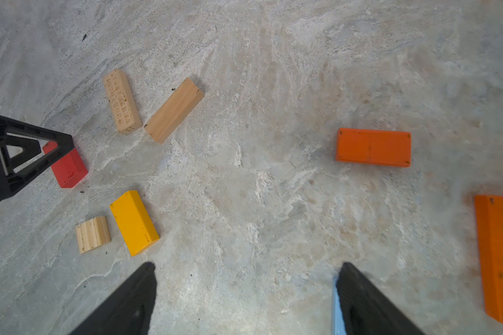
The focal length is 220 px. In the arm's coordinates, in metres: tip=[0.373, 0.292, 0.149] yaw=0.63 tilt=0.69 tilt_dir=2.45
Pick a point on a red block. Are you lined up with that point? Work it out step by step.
Red block: at (68, 168)
Going straight down, the gripper lands at: (277, 230)
Gap right in the image ≈ -0.248 m
Gap up in the image ≈ 0.060 m
Image right, in the arm's axes = (cos(yaw), sin(yaw)) = (cos(0.63), sin(0.63)) = (0.808, 0.589)
Image up, in the arm's axes = (-sin(yaw), cos(yaw)) = (-0.589, 0.808)
Move = gap right · image right + gap up · image up = -0.248 · (0.808, 0.589) + 0.060 · (-0.589, 0.808) = (-0.236, -0.098) m
Goal = tip + move = (0.373, 0.292) + (-0.236, -0.098) = (0.137, 0.194) m
Length of the move = √((-0.236)² + (-0.098)²) = 0.256 m
Lined up (within 0.02 m)? 0.256 ≥ 0.02, so no
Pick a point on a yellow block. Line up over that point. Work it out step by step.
Yellow block: at (127, 208)
Going straight down, the gripper lands at: (277, 230)
Gap right in the image ≈ -0.162 m
Gap up in the image ≈ 0.018 m
Image right, in the arm's axes = (cos(yaw), sin(yaw)) = (cos(0.63), sin(0.63)) = (0.808, 0.589)
Image up, in the arm's axes = (-sin(yaw), cos(yaw)) = (-0.589, 0.808)
Move = gap right · image right + gap up · image up = -0.162 · (0.808, 0.589) + 0.018 · (-0.589, 0.808) = (-0.141, -0.081) m
Goal = tip + move = (0.373, 0.292) + (-0.141, -0.081) = (0.232, 0.211) m
Length of the move = √((-0.141)² + (-0.081)²) = 0.163 m
Already lined up (within 0.02 m)? 0.163 ≥ 0.02, so no
